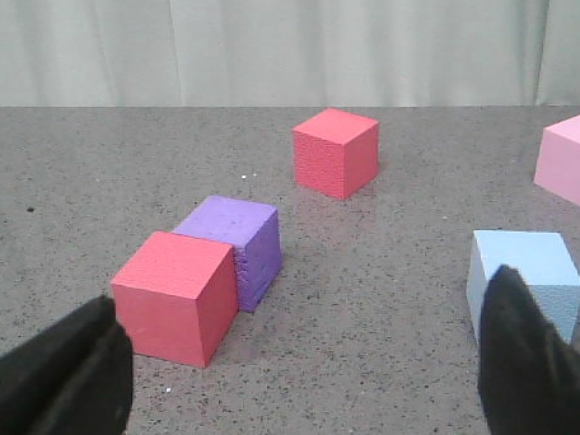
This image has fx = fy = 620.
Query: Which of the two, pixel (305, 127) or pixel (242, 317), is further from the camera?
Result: Pixel (305, 127).
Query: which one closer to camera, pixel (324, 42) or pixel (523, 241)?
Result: Pixel (523, 241).
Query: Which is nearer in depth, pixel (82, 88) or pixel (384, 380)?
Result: Pixel (384, 380).
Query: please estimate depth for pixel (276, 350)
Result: 0.432 meters.
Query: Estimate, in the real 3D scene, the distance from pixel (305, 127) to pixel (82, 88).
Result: 0.362 meters.
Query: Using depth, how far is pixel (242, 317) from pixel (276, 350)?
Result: 0.044 meters.
